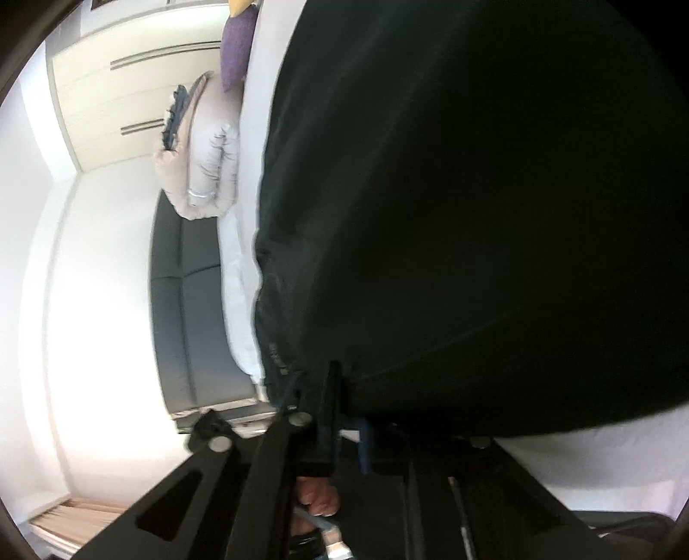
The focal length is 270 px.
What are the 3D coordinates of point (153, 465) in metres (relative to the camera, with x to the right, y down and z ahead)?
(-1.375, 1.196, 1.238)

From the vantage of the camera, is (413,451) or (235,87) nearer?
(413,451)

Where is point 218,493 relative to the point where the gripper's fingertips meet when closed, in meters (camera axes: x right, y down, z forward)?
(-0.033, 0.013, -0.081)

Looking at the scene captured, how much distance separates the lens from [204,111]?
2.556ft

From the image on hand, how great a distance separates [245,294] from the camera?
3.930 feet

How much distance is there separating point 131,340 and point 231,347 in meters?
0.93

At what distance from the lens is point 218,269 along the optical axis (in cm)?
159.1

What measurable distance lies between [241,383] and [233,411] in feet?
0.64

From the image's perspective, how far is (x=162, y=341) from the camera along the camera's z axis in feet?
4.47

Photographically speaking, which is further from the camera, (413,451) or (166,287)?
(166,287)

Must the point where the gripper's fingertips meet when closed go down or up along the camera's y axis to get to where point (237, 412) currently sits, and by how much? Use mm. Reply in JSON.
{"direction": "down", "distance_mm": 646}

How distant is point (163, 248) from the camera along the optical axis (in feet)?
5.08

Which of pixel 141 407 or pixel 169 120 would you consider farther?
pixel 141 407

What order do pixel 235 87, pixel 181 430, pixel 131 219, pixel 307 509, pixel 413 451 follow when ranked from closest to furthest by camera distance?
pixel 413 451 < pixel 307 509 < pixel 235 87 < pixel 181 430 < pixel 131 219

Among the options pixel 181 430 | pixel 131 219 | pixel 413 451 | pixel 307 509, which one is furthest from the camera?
pixel 131 219

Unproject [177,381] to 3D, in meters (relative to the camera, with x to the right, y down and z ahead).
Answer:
(-1.024, 0.508, 1.326)

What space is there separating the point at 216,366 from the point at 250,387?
0.791ft

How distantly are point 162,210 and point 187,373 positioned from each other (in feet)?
4.14

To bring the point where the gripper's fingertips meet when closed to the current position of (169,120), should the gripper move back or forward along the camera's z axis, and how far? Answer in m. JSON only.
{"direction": "forward", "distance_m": 0.686}

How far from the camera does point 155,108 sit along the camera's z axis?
148.6 centimetres

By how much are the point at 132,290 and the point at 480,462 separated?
7.395 feet

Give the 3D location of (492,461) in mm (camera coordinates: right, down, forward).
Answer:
(43, 48, 58)

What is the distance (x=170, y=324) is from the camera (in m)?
1.41

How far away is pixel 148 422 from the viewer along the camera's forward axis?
1.32 m

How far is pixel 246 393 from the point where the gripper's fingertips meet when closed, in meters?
1.50

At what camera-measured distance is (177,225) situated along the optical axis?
1.61 metres

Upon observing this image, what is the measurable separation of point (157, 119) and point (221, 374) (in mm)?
2409
